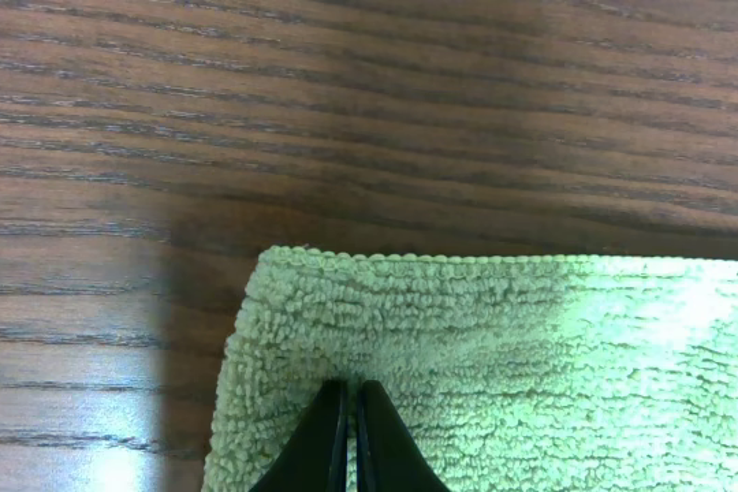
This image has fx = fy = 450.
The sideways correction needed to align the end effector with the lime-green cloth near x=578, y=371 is 5.3 cm to the right.
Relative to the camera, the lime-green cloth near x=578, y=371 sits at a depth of 10.0 cm.
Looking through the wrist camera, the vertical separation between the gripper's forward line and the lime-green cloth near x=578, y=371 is 0.3 cm up.
